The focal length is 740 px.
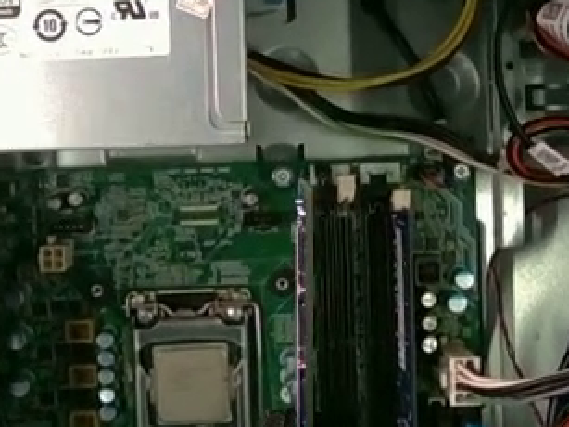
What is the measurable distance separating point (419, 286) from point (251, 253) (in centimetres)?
6.9

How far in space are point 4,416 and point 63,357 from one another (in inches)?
1.37

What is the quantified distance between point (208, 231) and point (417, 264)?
0.278 ft

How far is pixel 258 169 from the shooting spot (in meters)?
0.298

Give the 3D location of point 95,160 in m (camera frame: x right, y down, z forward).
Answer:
(-0.077, -0.022, 0.298)

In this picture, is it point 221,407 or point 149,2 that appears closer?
point 149,2

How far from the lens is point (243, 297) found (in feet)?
0.980

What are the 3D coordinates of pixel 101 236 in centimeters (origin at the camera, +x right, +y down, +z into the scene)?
(-7.4, 0.9, 29.7)

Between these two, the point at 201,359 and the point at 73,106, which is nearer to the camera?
the point at 73,106

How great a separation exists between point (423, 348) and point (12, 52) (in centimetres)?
20.3

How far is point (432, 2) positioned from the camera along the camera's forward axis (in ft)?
0.999

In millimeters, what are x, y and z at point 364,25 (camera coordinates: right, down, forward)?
(33, -79, 304)

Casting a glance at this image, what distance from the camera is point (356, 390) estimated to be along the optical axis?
0.985 feet

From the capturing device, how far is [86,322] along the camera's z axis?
11.50 inches

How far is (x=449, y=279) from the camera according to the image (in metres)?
0.303

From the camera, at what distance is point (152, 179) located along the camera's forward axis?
0.297 metres

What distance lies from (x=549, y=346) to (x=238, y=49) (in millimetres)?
233

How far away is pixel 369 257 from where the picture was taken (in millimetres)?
294

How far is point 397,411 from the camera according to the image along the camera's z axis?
0.970 ft

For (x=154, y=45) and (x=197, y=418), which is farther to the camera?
(x=197, y=418)

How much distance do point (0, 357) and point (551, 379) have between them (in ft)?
0.691
